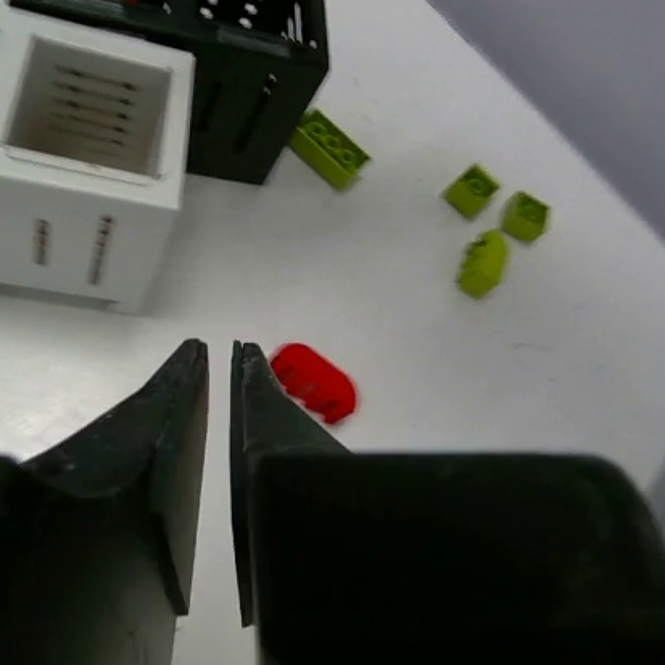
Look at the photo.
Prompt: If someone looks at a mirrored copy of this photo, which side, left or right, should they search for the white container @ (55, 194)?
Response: right

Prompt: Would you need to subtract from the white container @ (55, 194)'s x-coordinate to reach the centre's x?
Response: no

